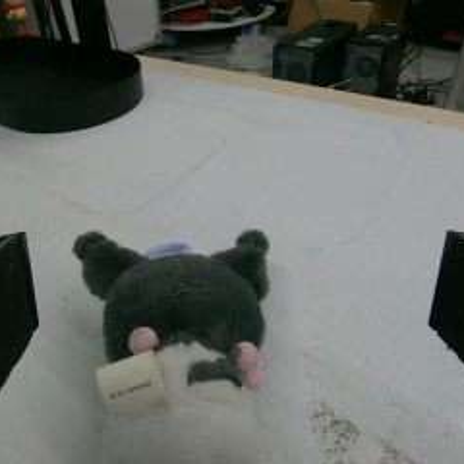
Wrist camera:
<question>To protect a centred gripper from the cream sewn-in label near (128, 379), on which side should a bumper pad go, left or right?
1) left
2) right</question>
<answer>1)</answer>
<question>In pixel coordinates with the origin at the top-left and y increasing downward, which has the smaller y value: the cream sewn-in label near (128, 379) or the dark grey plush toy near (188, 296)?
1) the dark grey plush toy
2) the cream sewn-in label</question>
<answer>1)</answer>
